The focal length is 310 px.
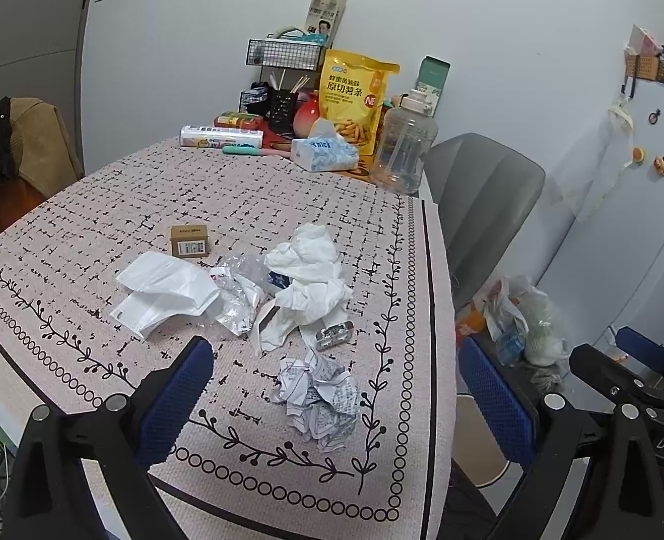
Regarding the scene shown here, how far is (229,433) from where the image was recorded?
20.7 centimetres

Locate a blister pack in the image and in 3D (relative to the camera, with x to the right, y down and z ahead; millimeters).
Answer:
(333, 334), at (1, 65, 306)

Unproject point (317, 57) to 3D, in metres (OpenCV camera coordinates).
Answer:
(-0.047, -0.663, 0.808)

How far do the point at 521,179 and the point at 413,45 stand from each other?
58.0 centimetres

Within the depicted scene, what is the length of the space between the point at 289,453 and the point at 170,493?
0.099 meters

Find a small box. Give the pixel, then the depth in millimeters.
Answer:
(190, 241), 338 millimeters

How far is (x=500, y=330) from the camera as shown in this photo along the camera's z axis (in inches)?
42.63

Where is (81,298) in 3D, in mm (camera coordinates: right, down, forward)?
(-274, 36, 257)

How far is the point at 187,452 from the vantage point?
0.185 metres

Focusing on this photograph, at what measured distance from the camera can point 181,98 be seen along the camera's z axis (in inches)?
42.97

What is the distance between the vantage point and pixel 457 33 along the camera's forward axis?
76.1 centimetres

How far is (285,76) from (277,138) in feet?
0.845

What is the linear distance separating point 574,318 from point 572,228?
1.252ft

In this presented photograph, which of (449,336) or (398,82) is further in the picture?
(398,82)

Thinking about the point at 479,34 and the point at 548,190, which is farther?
the point at 548,190

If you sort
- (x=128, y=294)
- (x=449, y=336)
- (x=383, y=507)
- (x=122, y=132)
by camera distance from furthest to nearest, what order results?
(x=122, y=132)
(x=449, y=336)
(x=128, y=294)
(x=383, y=507)

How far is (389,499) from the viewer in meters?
0.187

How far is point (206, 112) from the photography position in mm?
1113

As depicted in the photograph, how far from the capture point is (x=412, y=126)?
0.577 metres
